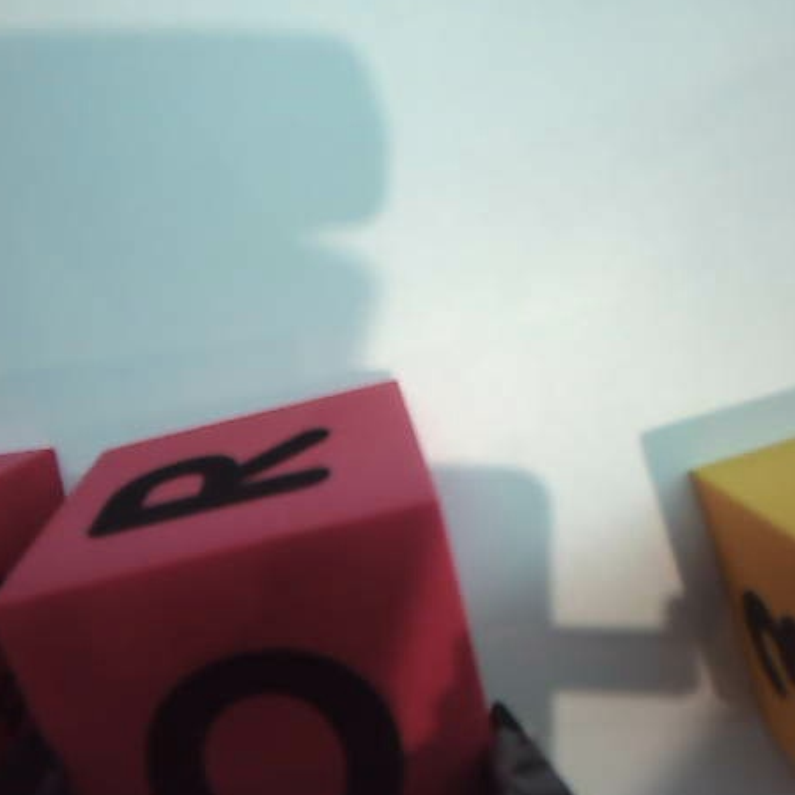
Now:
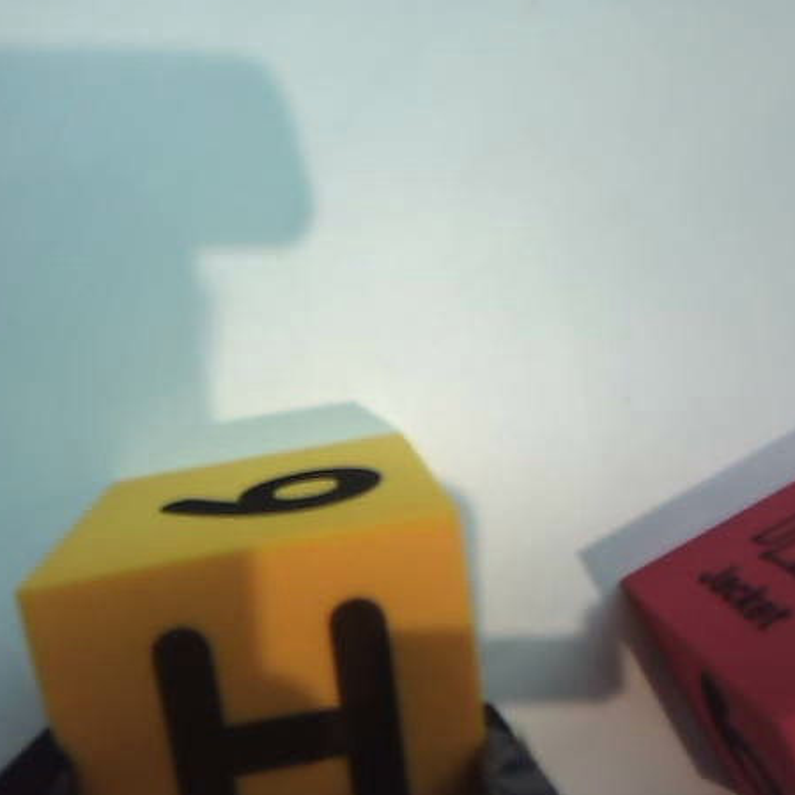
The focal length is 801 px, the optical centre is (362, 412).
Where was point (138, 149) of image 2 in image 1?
out of view
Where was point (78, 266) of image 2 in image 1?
out of view
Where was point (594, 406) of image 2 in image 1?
out of view
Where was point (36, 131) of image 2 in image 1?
out of view
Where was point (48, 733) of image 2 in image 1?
on the gripper
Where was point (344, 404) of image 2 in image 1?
out of view
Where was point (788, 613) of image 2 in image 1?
out of view
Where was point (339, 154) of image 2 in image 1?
out of view
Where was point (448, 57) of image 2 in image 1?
out of view
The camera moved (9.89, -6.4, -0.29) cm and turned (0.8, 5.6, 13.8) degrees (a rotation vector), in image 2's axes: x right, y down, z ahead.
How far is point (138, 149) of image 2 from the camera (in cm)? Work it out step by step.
Same point in image 1: out of view, so can't triangulate
Depth by eye ≈ 13.0 cm
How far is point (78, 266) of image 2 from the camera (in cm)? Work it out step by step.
Same point in image 1: out of view, so can't triangulate
Depth by eye ≈ 13.2 cm
